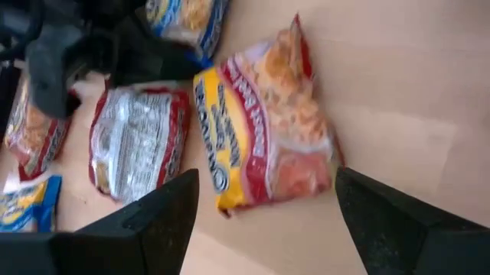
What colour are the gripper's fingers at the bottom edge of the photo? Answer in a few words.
Black or dark grey
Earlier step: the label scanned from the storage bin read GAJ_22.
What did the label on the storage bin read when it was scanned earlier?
The storage bin's label read GAJ_22.
In the direction the gripper is pointing, how far off is the spot at <263, 131>?
2.5 inches
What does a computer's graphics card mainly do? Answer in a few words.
Renders images for the display
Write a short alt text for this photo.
Gripper above colourful small packets
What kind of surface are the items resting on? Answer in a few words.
A plain, light beige surface
